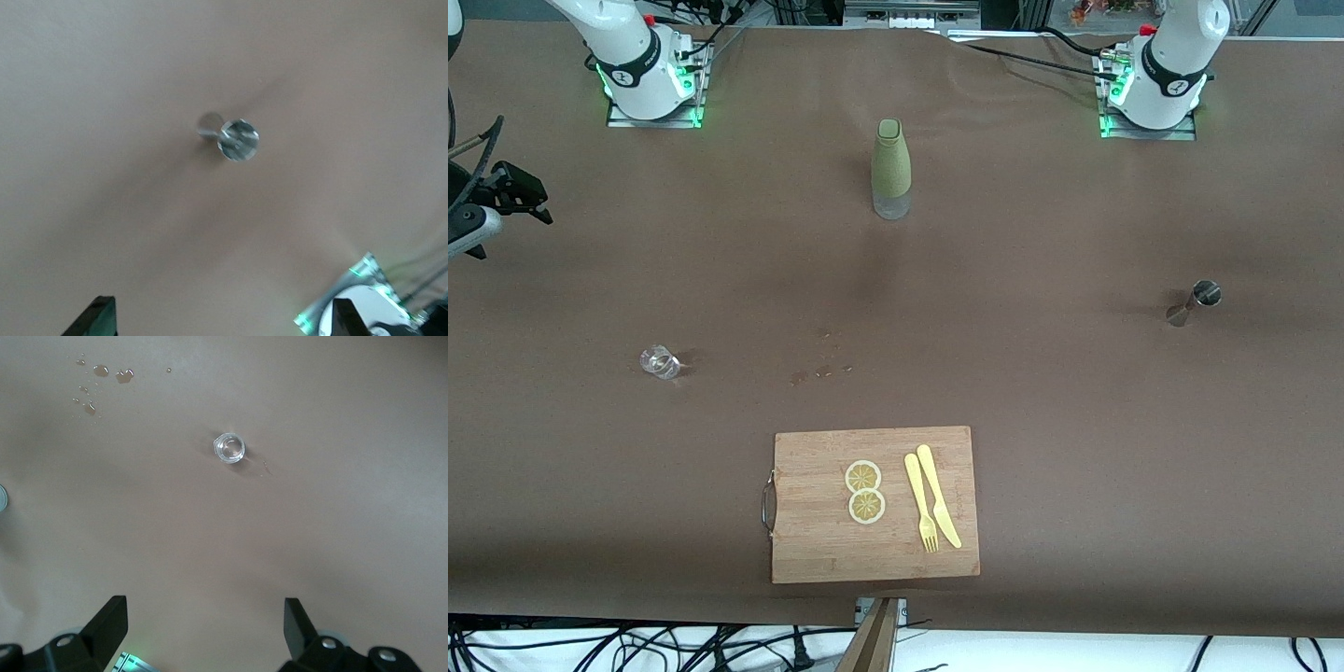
Determine the axial distance between the fingertips and the measuring cup at <237, 137>. (in m) Leave out the unit.
Answer:
0.266
